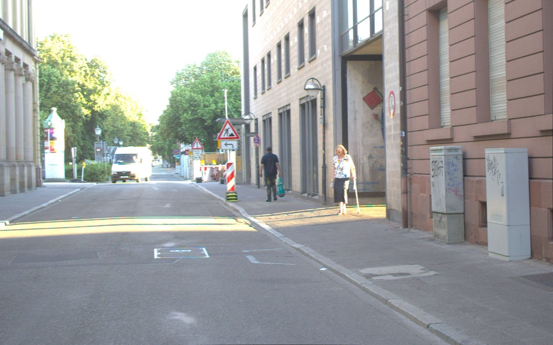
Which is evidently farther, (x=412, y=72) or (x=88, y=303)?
(x=412, y=72)

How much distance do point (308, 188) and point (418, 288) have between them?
2290 centimetres

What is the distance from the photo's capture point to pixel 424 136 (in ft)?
61.1

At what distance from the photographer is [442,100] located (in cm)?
1786

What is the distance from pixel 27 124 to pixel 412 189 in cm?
3182

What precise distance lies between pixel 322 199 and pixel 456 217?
1538 cm

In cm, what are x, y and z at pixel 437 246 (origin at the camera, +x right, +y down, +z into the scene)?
(255, 122, 1552)

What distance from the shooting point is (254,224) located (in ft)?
76.1

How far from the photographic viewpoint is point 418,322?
9288 mm

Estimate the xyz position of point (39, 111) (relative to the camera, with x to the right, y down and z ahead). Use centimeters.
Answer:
(-1207, -291, 5069)

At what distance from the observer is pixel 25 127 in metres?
47.2

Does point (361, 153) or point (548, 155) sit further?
point (361, 153)

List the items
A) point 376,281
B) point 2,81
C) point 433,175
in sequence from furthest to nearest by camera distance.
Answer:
point 2,81
point 433,175
point 376,281

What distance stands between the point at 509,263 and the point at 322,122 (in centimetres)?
1979

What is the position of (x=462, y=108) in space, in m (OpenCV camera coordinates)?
(3.08, -0.99, 16.20)

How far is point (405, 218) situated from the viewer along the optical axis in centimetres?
2040

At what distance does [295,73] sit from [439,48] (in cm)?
1876

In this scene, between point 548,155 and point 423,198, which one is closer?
point 548,155

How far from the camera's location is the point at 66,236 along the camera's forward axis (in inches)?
789

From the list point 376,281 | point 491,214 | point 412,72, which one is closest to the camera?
point 376,281

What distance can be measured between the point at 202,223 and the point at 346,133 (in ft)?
19.5

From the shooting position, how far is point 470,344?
7966 millimetres

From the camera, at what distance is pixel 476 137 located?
51.1ft
